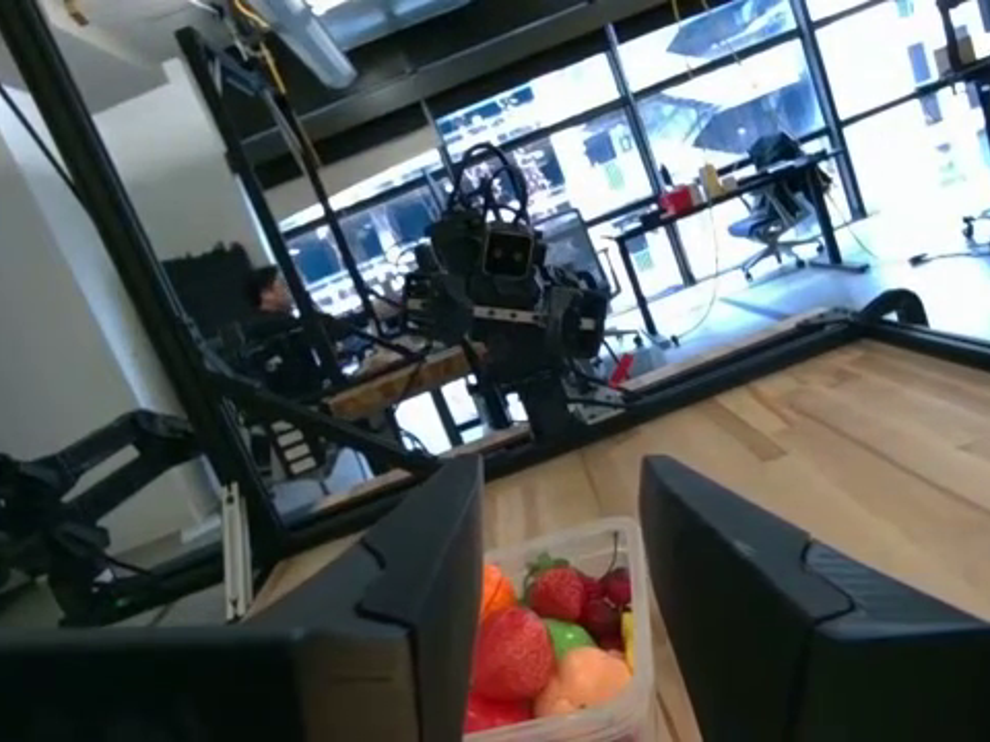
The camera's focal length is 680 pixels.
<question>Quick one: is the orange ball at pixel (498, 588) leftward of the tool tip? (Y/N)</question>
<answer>Y</answer>
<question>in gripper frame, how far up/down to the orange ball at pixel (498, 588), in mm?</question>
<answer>down 205 millimeters</answer>
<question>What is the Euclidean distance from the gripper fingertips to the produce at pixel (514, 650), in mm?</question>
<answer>245 millimeters</answer>
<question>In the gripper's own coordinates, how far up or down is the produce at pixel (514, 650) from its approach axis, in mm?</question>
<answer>down 185 millimeters</answer>
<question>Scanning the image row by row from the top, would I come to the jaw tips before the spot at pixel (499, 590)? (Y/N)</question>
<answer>Y</answer>
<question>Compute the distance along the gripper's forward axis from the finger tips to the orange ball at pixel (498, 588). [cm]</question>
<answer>23.0 centimeters</answer>
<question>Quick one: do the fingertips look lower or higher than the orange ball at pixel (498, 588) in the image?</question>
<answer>higher</answer>
